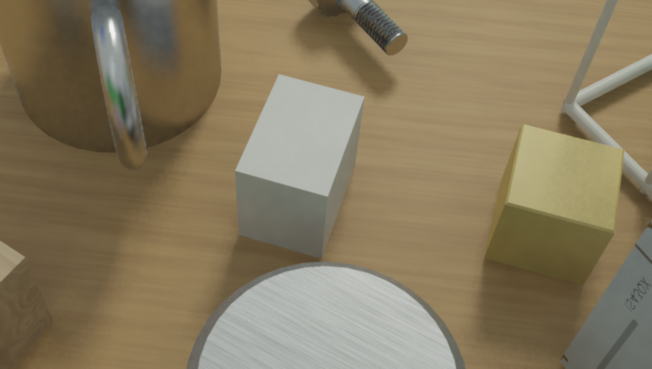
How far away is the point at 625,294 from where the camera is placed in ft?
0.827

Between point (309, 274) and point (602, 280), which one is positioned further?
point (602, 280)

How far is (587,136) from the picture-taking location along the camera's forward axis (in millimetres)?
363

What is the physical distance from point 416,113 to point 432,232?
58mm

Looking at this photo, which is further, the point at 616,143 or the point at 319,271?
the point at 616,143

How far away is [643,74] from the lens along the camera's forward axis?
384mm

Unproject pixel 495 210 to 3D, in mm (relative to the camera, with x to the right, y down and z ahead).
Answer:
(64, 10, 332)

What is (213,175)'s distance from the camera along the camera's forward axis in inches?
13.44

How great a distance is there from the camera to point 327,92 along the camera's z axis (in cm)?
31.6

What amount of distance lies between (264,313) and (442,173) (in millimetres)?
110

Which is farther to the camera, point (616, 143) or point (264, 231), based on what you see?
point (616, 143)

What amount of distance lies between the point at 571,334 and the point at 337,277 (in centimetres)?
9.2

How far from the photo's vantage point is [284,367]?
10.23 inches

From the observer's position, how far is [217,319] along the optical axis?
0.268m

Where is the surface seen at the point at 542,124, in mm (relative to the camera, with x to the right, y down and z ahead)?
(90, -25, 365)

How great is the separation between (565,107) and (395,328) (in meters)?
0.143

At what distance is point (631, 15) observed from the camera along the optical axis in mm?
406

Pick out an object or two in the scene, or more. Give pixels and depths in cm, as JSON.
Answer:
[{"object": "bolt", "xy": [367, 21], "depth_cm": 37.0}]
